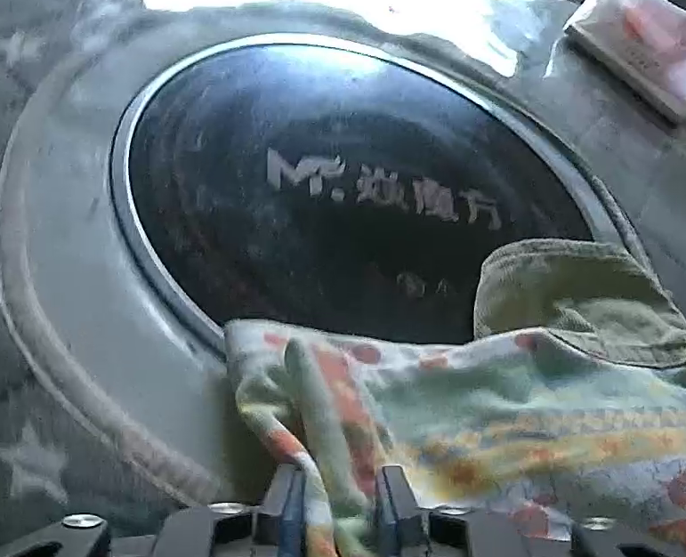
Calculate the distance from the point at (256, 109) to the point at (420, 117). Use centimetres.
It comes to 9.0 cm.
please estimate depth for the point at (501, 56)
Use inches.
16.6 in from the camera.
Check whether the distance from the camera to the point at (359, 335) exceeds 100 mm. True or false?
True.
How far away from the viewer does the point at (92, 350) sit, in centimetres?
It's roughly 19.2 cm from the lens.
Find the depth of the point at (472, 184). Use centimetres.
About 31.7 cm from the camera.
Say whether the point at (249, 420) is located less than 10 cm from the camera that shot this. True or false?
False.
